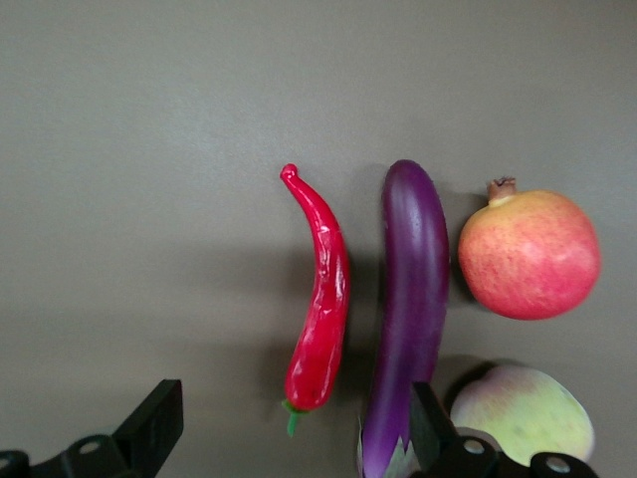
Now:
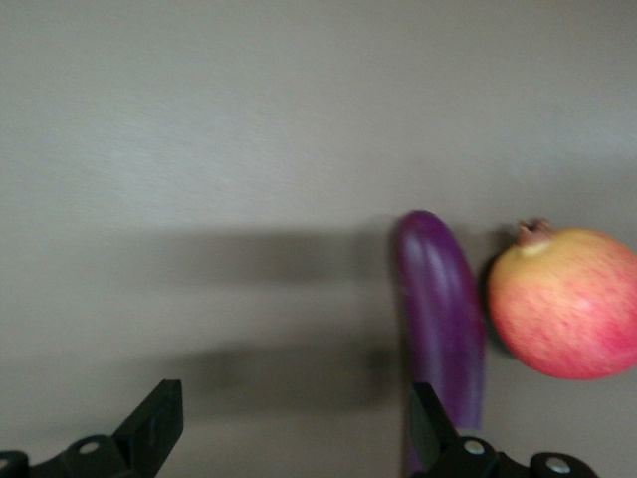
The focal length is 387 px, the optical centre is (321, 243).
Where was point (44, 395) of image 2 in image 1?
[95, 269]
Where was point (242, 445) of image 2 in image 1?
[239, 339]
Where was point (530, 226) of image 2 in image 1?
[499, 183]
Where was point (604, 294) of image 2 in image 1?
[544, 236]
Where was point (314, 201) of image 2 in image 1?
[322, 145]
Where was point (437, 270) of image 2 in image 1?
[413, 208]
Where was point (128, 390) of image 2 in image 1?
[157, 277]
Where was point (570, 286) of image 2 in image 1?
[518, 227]
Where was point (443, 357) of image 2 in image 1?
[409, 281]
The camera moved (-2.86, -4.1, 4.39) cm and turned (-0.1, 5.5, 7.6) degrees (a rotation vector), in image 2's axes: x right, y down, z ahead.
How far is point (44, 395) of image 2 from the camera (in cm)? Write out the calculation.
Match in image 1: (95, 269)
Lens distortion: small
Without the rotation = (95, 269) rotated by (0.1, -5.5, -7.6) degrees = (48, 304)
Parallax in y = 304 − 395 = -91 px
Pixels from centre = 304 − 243 = 61 px
Depth = (focal length × move down − pixels from centre × move ahead) / parallax = (387 × (-4.1) − 61 × 4.39) / (-91) = (-1586.7 − 267.79) / (-91) = -1854.49 / (-91) = 20.4 cm
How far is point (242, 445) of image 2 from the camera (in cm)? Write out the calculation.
Match in image 1: (239, 339)
Lens distortion: small
Without the rotation = (239, 339) rotated by (0.1, -5.5, -7.6) degrees = (213, 353)
Parallax in y = 353 − 445 = -92 px
Pixels from centre = 353 − 243 = 110 px
Depth = (focal length × move down − pixels from centre × move ahead) / parallax = (387 × (-4.1) − 110 × 4.39) / (-92) = (-1586.7 − 482.9) / (-92) = -2069.6 / (-92) = 22.5 cm
